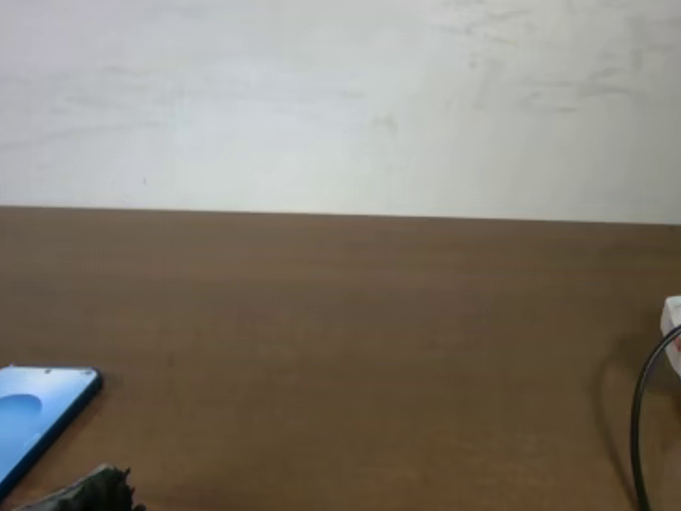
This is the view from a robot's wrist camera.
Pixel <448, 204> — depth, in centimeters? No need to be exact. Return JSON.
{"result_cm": 62}
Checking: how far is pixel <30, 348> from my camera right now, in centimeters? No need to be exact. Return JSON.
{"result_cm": 46}
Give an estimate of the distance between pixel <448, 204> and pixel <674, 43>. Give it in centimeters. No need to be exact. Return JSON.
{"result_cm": 26}
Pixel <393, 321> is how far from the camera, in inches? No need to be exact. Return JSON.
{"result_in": 18}
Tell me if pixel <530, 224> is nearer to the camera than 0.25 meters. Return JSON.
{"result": false}
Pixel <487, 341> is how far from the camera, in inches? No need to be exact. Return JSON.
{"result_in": 16}
